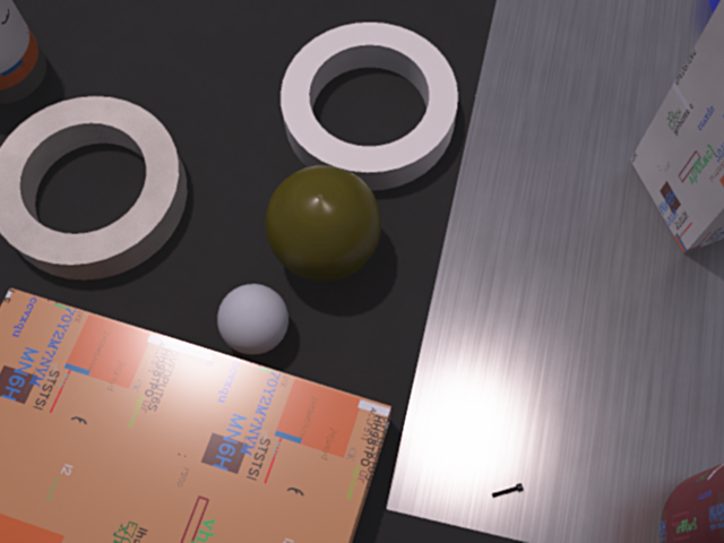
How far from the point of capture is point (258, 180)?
525mm

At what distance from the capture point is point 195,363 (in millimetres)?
446

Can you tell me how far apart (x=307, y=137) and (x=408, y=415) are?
0.180m

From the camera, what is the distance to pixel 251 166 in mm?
528

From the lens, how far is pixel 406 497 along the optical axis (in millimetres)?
449

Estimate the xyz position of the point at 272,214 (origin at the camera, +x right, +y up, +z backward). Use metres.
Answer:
(-0.050, 0.032, -0.457)

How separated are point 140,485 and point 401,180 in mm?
235

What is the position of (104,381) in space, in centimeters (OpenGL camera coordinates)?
(-13.8, -5.9, -44.3)

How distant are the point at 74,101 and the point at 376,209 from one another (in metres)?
0.210

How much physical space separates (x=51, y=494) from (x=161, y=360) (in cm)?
8.6

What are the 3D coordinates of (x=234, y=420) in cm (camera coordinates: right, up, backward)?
(-6.7, -7.8, -43.4)

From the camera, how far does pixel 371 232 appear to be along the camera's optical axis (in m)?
0.458

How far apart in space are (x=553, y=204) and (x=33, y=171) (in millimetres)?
325

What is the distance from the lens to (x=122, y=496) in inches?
16.54

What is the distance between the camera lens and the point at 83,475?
424mm

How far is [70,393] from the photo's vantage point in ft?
1.446

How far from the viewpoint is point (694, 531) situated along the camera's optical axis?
38.7 centimetres

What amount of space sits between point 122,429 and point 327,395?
0.108 meters
